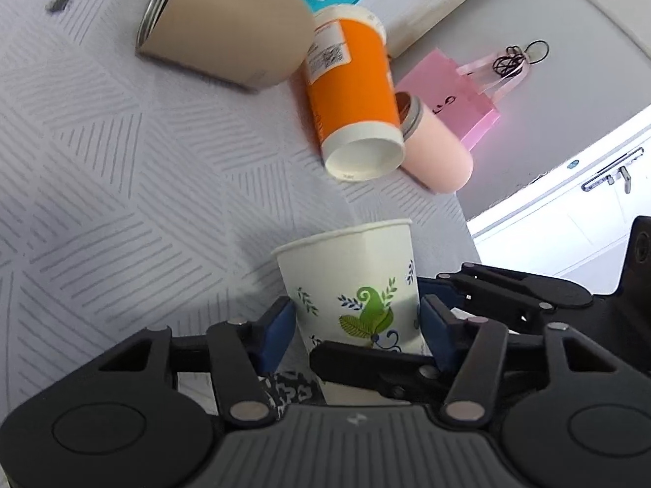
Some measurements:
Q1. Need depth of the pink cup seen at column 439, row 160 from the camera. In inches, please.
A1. About 13.8 in.

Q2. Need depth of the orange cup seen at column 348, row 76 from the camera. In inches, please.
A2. About 10.0 in.

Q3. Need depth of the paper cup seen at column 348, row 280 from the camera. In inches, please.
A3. About 5.5 in.

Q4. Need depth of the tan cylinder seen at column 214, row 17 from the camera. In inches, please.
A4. About 6.9 in.

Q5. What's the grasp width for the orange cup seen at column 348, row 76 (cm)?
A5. About 6.4 cm.

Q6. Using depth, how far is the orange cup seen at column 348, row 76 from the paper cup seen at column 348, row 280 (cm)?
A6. About 17.2 cm.

